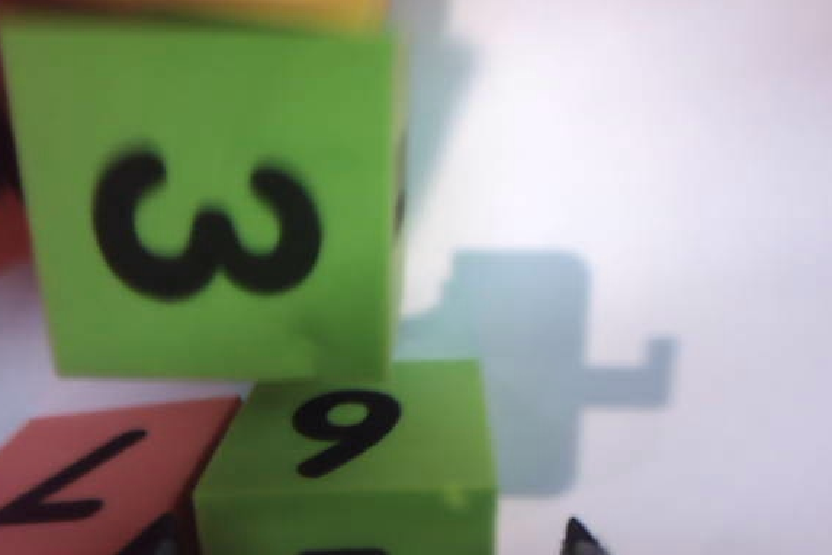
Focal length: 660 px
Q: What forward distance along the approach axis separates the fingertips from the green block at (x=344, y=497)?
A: 0.6 inches
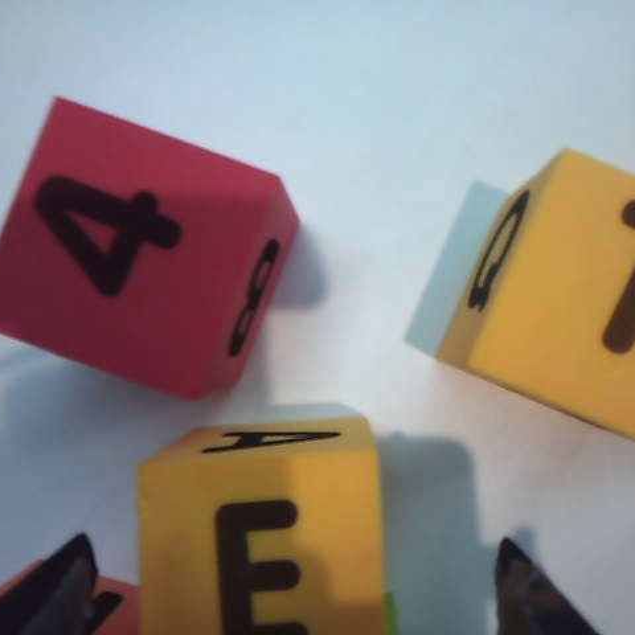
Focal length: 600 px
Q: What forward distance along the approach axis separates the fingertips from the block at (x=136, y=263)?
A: 2.0 inches
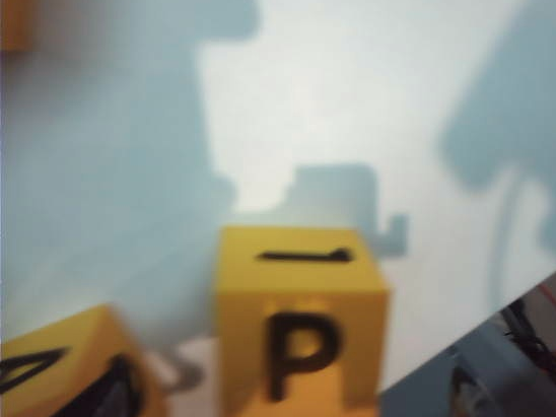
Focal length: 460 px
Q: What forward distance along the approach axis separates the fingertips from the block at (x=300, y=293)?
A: 1.4 inches
